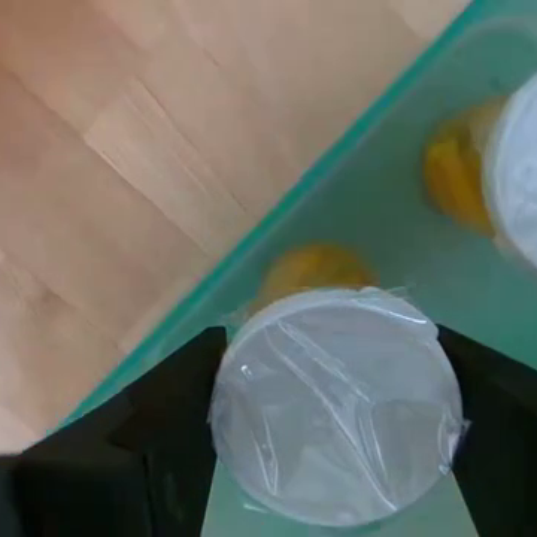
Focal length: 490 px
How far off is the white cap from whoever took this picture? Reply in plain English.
I'd estimate 8.4 centimetres.
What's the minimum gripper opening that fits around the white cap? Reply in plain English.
I'd say 4.4 centimetres.
